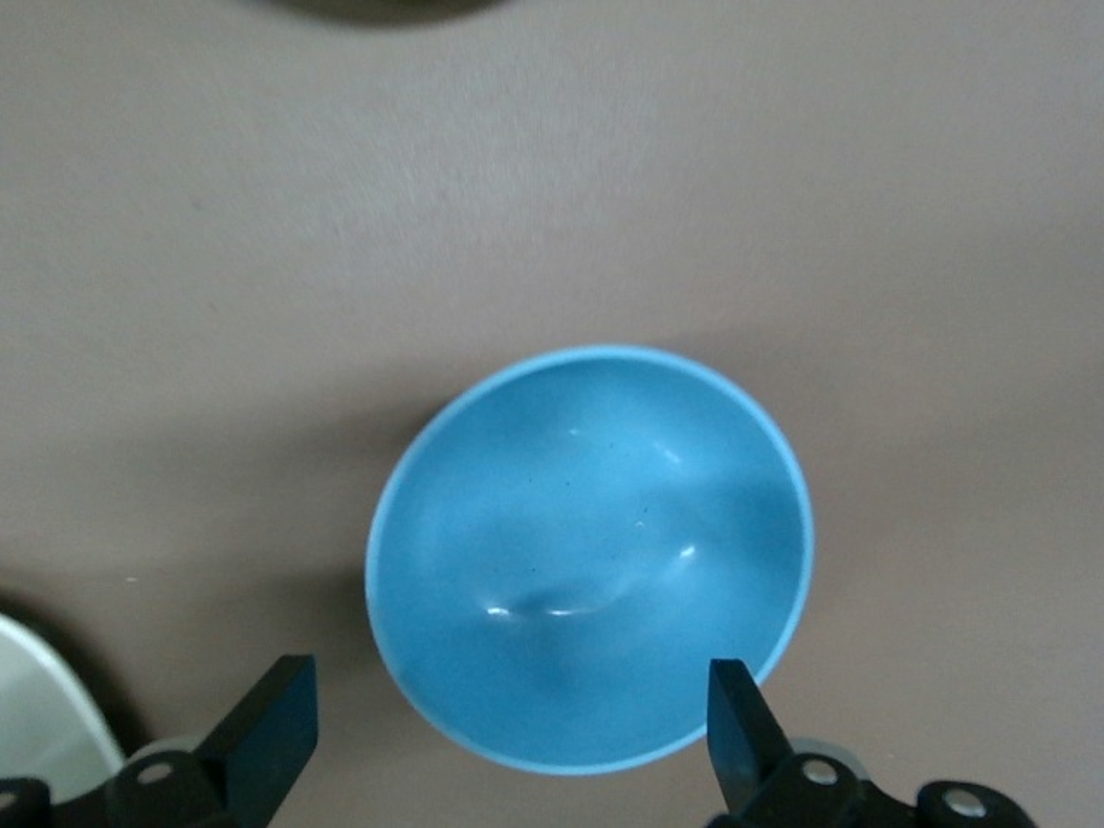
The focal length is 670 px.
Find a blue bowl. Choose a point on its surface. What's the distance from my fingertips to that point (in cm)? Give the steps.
Where the fingertips would meet: at (515, 674), depth: about 16.4 cm
Blue bowl: at (590, 556), depth: about 25.1 cm
Ahead = object depth - fingertip depth = 25.1 - 16.4 = 8.7 cm
Right of the fingertips: about 2.3 cm
Down from the fingertips: about -1.2 cm
Straight-line distance = sqrt(ahead^2 + right^2 + down^2) = sqrt(8.7^2 + 2.3^2 + (-1.2)^2) = 9.1 cm
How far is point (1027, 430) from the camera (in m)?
0.27
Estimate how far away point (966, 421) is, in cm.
26.7
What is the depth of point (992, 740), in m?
0.30
